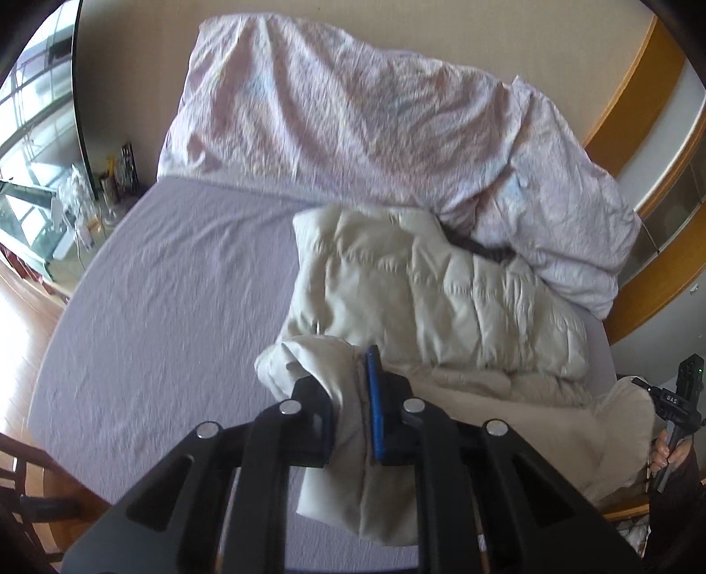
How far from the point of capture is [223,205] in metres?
0.36

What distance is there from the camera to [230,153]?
37.4 cm

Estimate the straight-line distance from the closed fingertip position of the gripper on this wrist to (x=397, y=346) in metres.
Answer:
0.13

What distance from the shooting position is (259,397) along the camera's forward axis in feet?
0.77

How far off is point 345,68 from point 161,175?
0.35 metres

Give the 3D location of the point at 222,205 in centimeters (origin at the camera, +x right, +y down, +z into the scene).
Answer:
(-19.2, -12.1, 35.6)

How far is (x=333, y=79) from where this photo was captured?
304 mm

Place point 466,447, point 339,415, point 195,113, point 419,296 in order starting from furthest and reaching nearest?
point 195,113, point 419,296, point 339,415, point 466,447

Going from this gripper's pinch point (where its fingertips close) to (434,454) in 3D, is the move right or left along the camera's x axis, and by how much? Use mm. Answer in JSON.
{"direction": "right", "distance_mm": 21}

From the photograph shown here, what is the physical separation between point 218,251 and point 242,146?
0.611 ft

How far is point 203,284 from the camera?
0.925ft

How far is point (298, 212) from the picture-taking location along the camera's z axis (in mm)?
394

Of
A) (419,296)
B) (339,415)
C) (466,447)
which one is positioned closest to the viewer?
(466,447)

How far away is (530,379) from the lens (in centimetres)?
30.5

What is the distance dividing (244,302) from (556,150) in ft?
1.94

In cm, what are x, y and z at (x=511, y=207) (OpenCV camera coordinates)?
(29.8, -15.0, 43.0)

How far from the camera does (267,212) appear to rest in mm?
376

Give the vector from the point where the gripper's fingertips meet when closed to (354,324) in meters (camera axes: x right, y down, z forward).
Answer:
(0.002, -0.002, 0.114)

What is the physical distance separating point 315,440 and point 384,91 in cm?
42.4

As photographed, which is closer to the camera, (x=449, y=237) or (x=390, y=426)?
(x=390, y=426)

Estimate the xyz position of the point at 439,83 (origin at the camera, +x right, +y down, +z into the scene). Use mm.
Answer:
(135, -316, 317)

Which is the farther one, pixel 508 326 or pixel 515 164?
pixel 515 164

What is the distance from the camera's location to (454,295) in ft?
1.01

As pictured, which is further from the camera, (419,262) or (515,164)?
(515,164)

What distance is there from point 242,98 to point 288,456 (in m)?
0.46

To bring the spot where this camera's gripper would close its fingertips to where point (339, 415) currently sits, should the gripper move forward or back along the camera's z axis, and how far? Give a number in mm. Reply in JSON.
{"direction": "back", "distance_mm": 43}

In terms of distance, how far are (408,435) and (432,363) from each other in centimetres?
19.9
